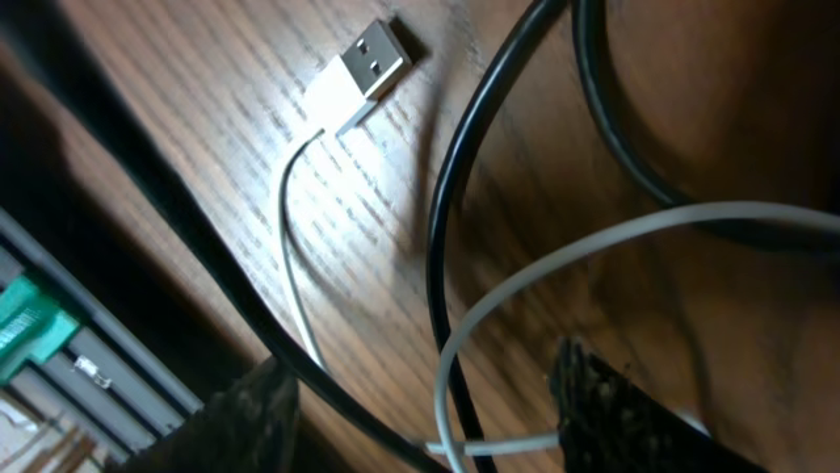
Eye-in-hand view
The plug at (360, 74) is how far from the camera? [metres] Approx. 0.101 metres
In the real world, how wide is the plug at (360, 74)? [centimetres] Approx. 1.4 centimetres
